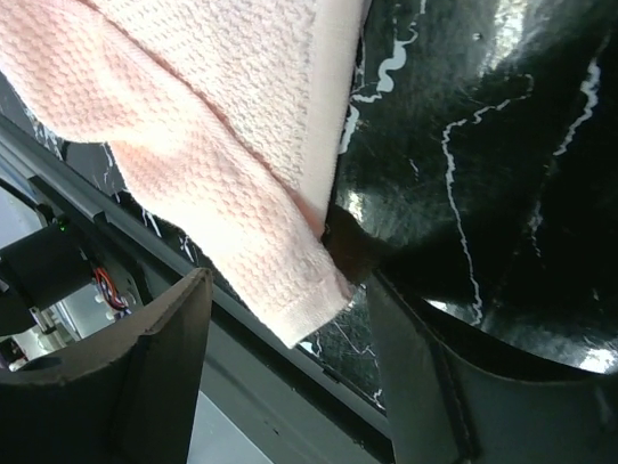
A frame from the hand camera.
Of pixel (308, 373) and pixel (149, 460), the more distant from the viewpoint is pixel (308, 373).
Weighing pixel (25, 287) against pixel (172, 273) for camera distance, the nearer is pixel (172, 273).
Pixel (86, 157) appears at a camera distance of 30.4cm.
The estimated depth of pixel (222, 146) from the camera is 16.4cm.
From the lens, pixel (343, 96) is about 12.2cm away.
